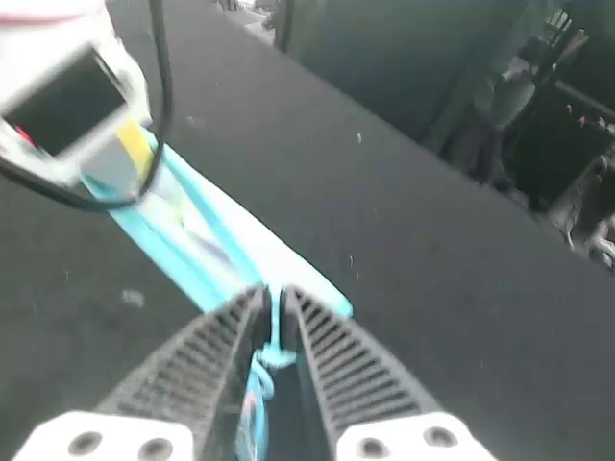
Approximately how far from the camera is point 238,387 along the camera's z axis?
0.351 ft

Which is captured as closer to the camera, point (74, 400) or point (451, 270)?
point (74, 400)

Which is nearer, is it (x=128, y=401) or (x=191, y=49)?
(x=128, y=401)

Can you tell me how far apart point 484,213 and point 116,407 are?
0.431 m

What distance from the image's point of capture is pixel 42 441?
0.072 meters

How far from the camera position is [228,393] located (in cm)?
9.7

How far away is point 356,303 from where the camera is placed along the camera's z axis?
352 millimetres

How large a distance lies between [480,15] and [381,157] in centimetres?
25.9

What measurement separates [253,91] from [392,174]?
7.62 inches

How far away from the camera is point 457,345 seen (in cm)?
34.5

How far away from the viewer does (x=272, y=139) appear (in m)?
0.464

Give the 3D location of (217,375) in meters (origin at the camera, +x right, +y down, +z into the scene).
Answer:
(-0.022, 0.032, 0.096)

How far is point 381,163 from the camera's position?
475mm

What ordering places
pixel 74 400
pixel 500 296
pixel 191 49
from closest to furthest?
pixel 74 400
pixel 500 296
pixel 191 49

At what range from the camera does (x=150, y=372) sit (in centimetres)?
9.5

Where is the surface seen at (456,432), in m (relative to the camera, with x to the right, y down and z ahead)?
(0.026, 0.036, 0.079)

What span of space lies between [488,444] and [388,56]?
0.557 metres
